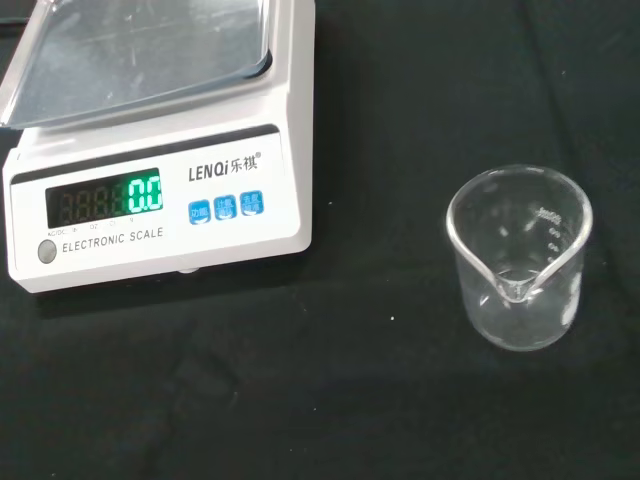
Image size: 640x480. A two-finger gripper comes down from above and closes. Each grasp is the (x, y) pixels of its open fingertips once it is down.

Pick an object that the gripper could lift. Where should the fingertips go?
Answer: [[428, 256], [615, 254]]

